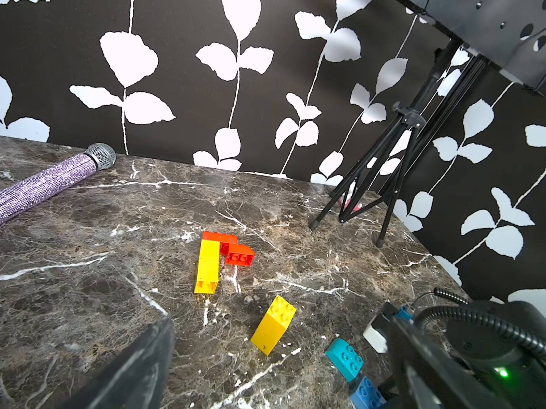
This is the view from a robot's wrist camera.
Straight-line range from the fingertips to the yellow brick at (276,320): 217 mm.
